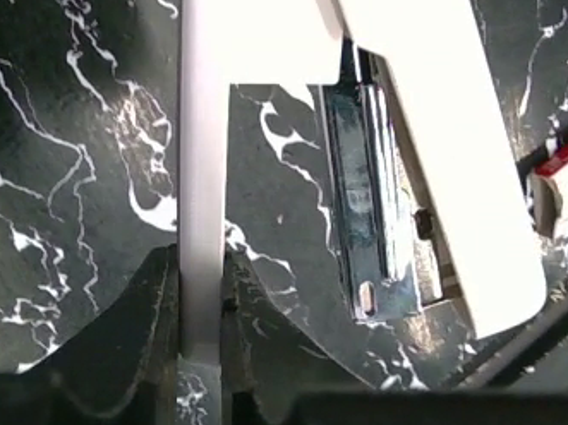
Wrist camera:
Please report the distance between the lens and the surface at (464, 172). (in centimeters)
It's roughly 12.6 cm from the lens.

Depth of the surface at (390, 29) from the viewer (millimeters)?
Close to 111 mm.

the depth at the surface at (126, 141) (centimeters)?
The surface at (126, 141) sits about 21.3 cm away.

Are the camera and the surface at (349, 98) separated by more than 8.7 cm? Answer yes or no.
Yes.

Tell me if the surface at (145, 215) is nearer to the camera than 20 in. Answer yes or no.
Yes.

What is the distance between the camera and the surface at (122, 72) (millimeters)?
Around 204 mm.

